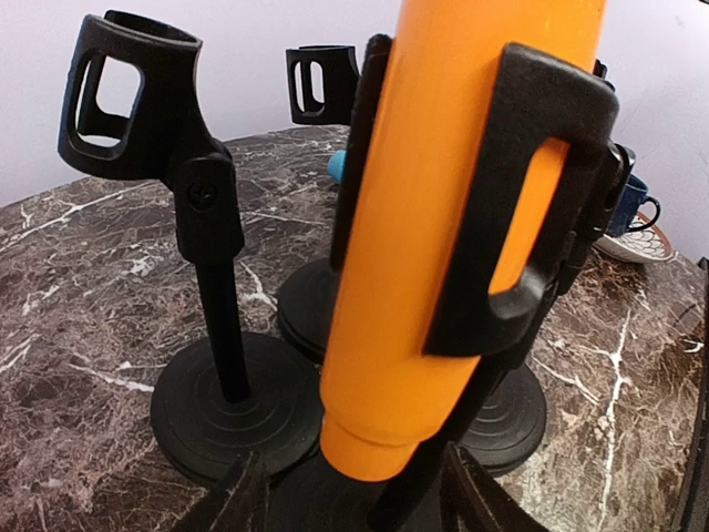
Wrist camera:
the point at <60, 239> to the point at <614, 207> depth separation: 19.3 cm.
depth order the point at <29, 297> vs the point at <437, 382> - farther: The point at <29, 297>.
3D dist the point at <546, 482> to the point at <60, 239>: 48.3 cm.
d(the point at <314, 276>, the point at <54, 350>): 21.8 cm.
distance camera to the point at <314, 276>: 30.5 cm.
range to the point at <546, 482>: 19.7 cm.
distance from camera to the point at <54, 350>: 22.6 cm.
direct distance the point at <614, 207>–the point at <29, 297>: 41.9 cm.
